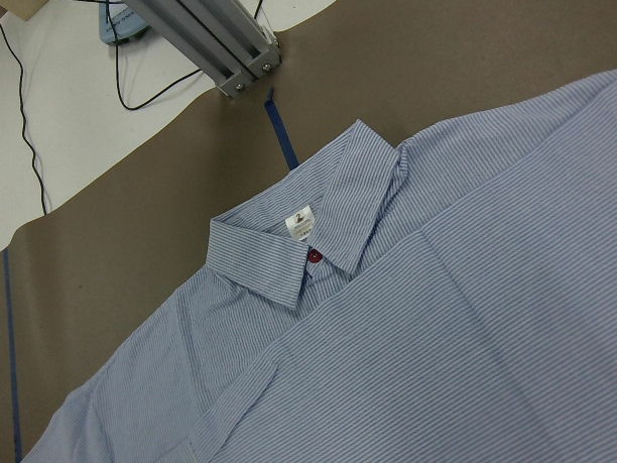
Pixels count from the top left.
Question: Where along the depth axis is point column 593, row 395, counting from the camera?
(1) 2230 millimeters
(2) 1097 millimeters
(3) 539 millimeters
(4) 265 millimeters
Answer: 4

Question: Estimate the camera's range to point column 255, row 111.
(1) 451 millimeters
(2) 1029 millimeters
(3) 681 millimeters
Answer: 1

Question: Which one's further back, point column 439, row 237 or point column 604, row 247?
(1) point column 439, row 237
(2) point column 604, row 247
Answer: 1

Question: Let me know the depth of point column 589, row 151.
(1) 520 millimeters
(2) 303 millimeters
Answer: 2

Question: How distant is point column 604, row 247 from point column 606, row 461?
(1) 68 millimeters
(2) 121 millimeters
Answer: 2

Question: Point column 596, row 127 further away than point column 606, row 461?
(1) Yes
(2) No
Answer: 1

